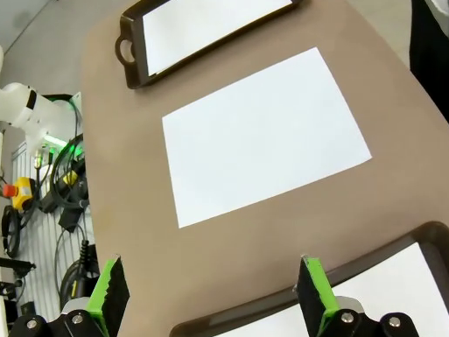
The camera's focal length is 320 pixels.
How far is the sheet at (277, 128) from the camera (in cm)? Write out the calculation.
Actual size: about 29.4 cm
Opposite edges: (170, 170), (346, 102)
Size in pixels = sqrt((346 - 170)^2 + (170 - 102)^2) = 189 px
Distance from the camera = focal length * actual size / size in pixels = 320 * 29.4 / 189 = 49.8 cm
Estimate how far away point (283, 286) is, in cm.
38.1
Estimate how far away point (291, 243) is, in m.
0.394
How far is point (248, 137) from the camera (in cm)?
47.3
